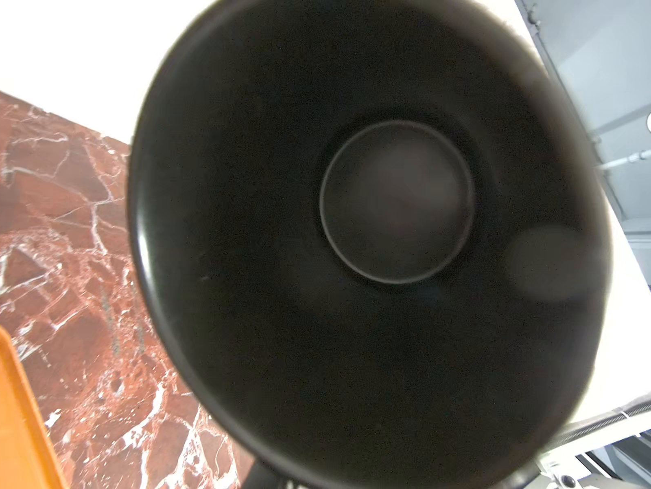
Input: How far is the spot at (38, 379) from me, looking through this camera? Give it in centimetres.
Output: 28 cm
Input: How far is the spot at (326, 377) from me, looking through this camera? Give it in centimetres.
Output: 8 cm
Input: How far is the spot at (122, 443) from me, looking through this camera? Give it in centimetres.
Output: 33 cm
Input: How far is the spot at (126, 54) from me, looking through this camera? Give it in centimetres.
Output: 45 cm
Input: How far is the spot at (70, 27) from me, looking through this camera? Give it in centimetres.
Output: 38 cm
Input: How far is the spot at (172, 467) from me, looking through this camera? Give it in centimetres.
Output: 38 cm
